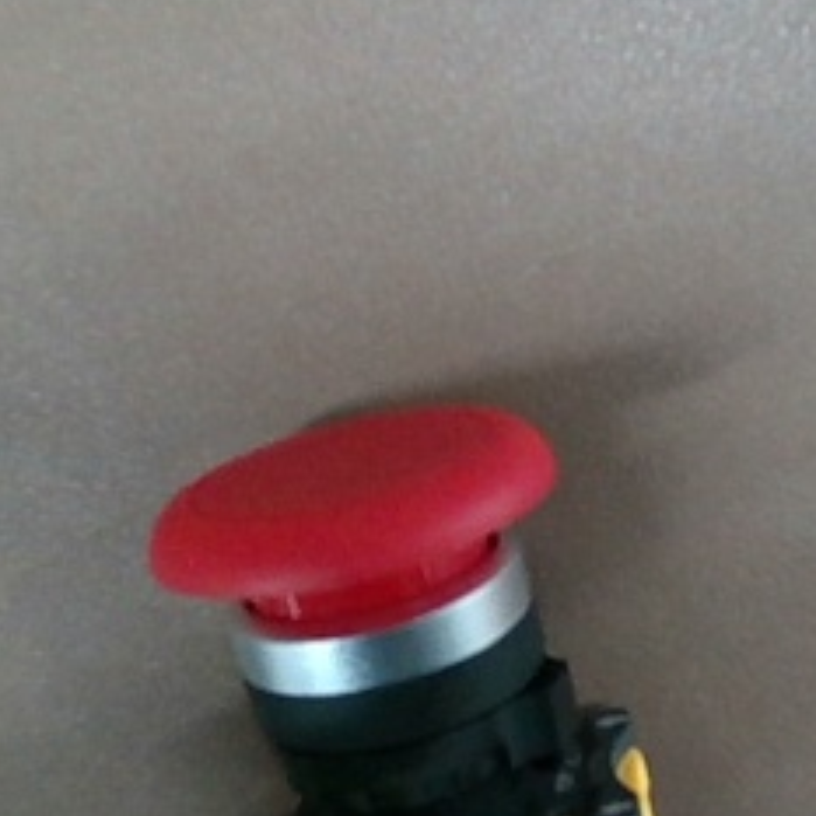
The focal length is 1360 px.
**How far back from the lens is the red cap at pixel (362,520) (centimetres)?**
Along the camera's viewing axis, the red cap at pixel (362,520) is 12.7cm out.

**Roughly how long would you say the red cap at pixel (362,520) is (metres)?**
Judging from the image, the red cap at pixel (362,520) is about 0.040m long.

